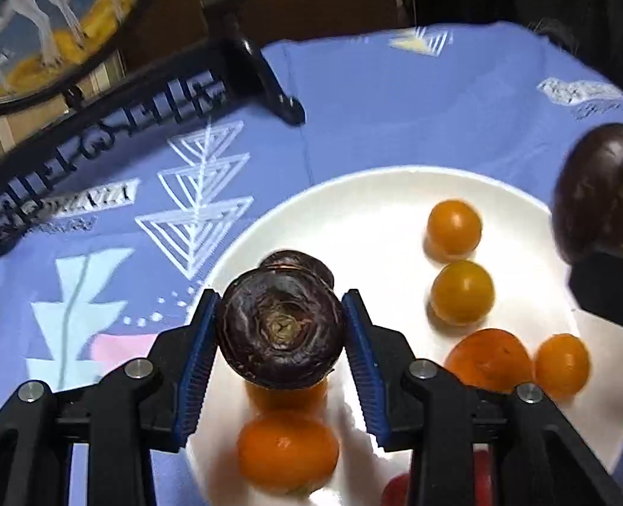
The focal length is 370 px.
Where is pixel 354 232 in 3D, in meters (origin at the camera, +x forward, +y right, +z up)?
(0.244, 0.028, 0.013)

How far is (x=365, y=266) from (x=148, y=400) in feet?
0.583

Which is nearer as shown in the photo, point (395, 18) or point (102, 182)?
point (102, 182)

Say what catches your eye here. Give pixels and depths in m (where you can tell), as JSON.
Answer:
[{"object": "white plate", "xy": [273, 228], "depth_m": 0.231}, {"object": "blue tablecloth", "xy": [404, 103], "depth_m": 0.352}, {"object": "small orange fruits", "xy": [454, 228], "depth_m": 0.208}, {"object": "dark water chestnut", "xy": [281, 335]}]

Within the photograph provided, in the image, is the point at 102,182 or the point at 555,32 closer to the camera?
the point at 102,182

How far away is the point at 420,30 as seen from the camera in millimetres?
461

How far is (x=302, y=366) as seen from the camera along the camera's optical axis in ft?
0.343

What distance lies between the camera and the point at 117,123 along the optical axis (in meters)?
0.308

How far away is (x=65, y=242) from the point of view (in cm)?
29.3

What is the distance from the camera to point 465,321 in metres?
0.185

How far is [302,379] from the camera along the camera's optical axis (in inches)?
4.16

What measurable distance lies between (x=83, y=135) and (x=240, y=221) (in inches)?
7.25

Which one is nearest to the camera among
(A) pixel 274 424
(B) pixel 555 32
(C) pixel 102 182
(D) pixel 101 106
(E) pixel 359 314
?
(E) pixel 359 314

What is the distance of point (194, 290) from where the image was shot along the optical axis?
0.249m

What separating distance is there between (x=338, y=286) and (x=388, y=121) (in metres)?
0.194

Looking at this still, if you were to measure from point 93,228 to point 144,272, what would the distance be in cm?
9.3

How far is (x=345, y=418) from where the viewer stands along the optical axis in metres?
0.181

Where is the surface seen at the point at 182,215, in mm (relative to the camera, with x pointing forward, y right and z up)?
(295, -108, 30)
